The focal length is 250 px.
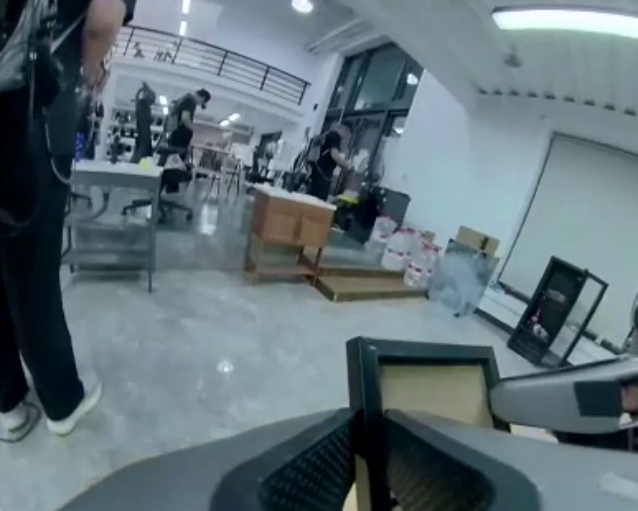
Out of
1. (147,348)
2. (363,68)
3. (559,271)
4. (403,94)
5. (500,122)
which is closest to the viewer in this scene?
(147,348)

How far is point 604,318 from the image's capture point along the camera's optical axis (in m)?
1.605

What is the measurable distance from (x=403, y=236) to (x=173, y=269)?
7.980ft

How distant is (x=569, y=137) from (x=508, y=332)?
8.756 ft

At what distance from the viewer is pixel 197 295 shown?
1.760m

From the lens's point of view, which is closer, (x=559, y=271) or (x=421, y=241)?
(x=559, y=271)

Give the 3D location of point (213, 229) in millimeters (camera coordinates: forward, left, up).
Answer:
(2359, 988, 250)

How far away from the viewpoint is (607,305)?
1597 mm

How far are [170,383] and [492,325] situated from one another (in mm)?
3230

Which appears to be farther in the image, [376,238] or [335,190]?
[335,190]

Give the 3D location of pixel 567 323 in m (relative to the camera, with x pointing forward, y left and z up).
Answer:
(1.696, -2.526, -0.628)

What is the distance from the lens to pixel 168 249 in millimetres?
1999

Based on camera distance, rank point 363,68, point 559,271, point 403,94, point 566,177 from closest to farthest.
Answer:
point 559,271 < point 566,177 < point 403,94 < point 363,68

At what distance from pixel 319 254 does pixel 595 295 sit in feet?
9.189

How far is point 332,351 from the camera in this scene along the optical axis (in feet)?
4.867

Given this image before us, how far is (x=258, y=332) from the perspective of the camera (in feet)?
4.998

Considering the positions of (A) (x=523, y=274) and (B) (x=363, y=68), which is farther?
(B) (x=363, y=68)

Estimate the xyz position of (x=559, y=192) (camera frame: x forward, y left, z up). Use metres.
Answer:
(2.180, -2.856, 0.922)

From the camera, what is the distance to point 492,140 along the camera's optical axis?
110.93 inches

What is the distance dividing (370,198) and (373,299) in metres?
1.807

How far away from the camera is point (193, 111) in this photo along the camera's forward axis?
10.463ft

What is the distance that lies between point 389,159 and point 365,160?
73.9 cm

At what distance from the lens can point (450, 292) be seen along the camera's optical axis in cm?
265.8
